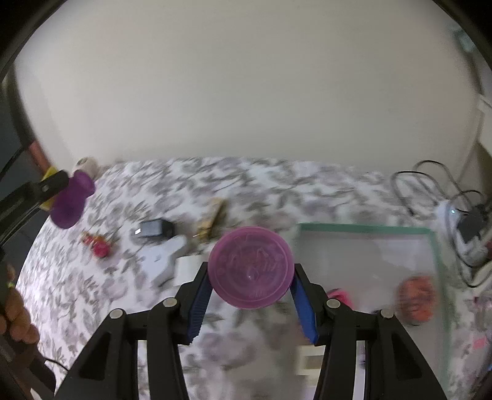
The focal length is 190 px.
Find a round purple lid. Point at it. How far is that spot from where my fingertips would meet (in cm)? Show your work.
Where the fingertips would meet: at (250, 268), depth ≈ 12.9 cm
Round purple lid: at (251, 261), depth ≈ 10.4 cm
Forward = object depth - fingertip depth = 10.4 - 12.9 = -2.5 cm
Right of the fingertips ≈ 0.0 cm
Down from the fingertips ≈ -1.1 cm
Distance = √(forward² + right² + down²) = √((-2.5)² + 0.0² + (-1.1)²) = 2.7 cm
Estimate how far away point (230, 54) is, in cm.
26.6
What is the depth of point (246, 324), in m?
0.195
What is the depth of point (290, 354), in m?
0.163
